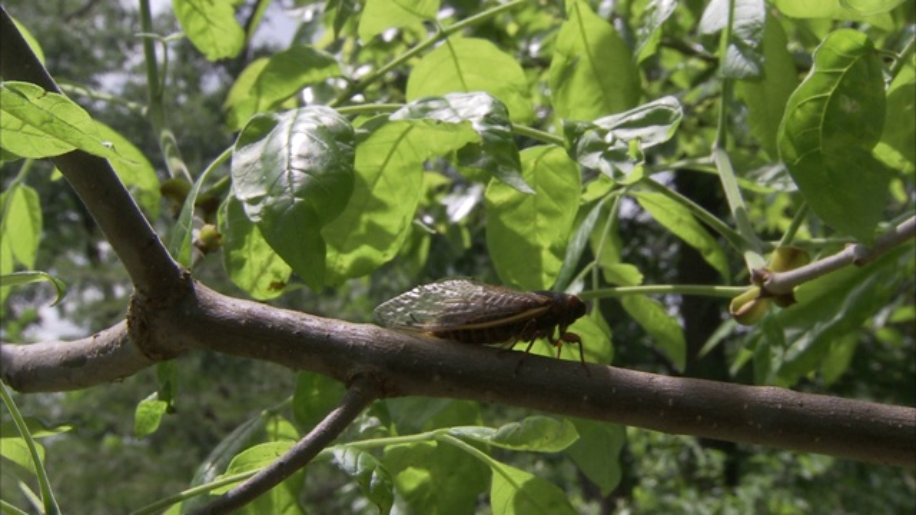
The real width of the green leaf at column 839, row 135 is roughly 0.7 inches.
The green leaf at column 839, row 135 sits 12.5 inches from the camera.
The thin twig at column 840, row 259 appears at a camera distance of 12.7 inches.
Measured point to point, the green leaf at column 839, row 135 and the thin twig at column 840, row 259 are 0.9 inches apart.
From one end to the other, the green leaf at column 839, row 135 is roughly 1.5 inches.
